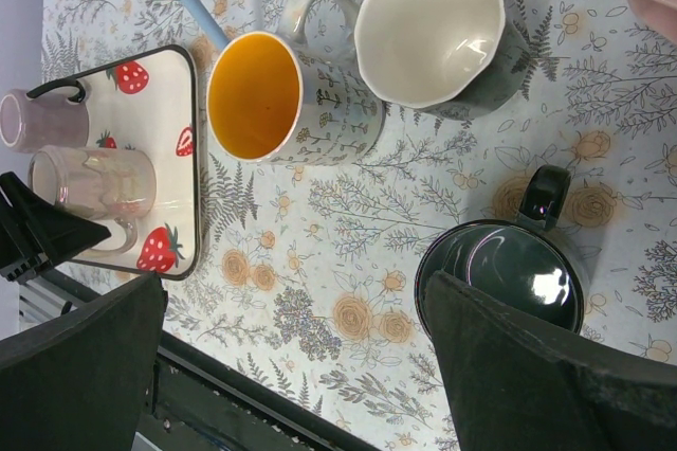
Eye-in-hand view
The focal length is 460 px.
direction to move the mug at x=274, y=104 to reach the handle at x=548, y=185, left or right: right
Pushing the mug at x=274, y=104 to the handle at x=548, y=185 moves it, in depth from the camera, closer
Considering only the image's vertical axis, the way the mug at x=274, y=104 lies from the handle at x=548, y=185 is up.
